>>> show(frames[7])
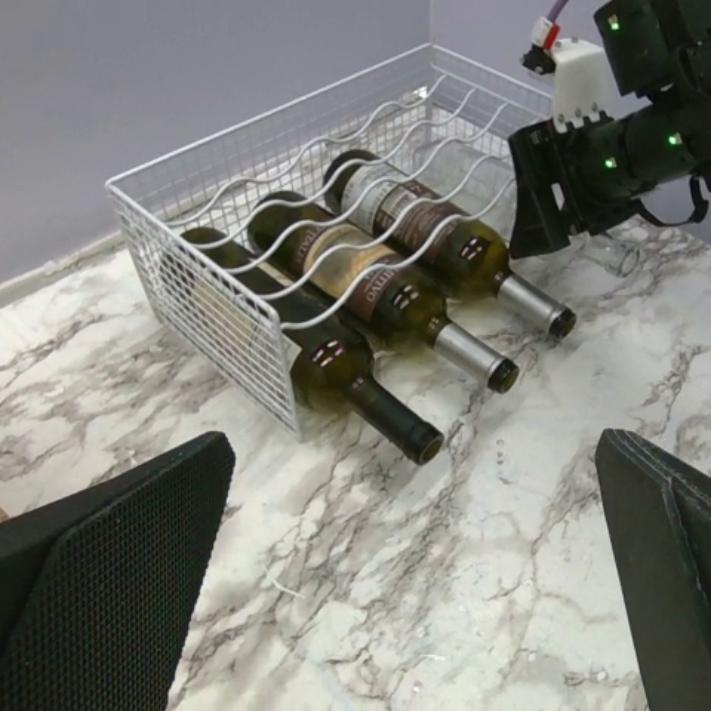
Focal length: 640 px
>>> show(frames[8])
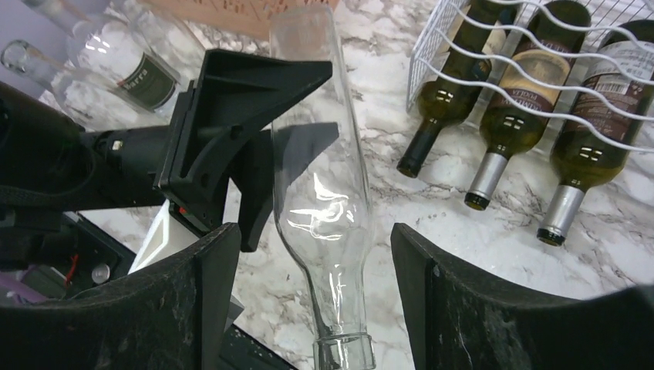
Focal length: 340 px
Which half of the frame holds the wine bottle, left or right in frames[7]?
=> right
